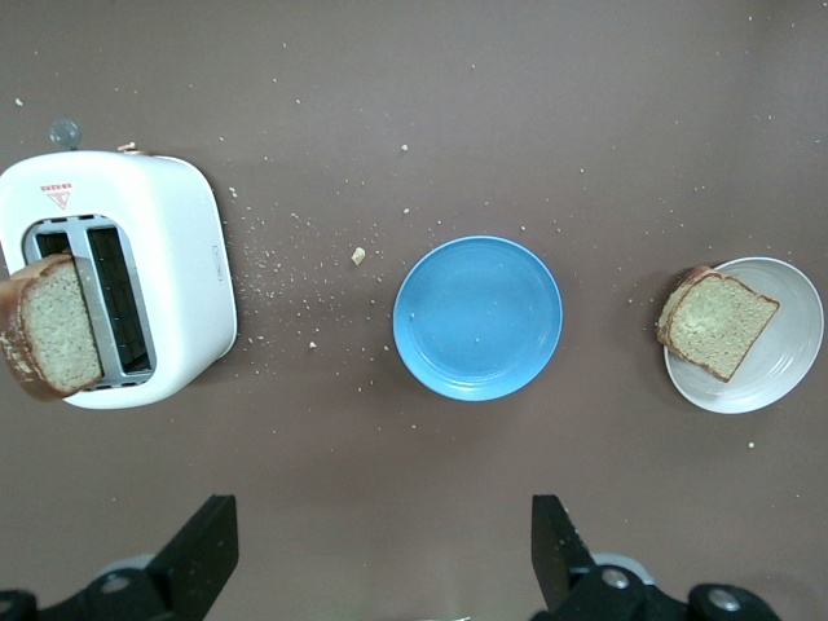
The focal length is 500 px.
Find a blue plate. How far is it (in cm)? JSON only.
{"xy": [479, 311], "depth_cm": 59.7}
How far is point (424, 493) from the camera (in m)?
0.659
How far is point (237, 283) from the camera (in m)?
0.583
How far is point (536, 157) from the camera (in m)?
0.565
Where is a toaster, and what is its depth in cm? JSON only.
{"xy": [133, 214], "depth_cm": 40.6}
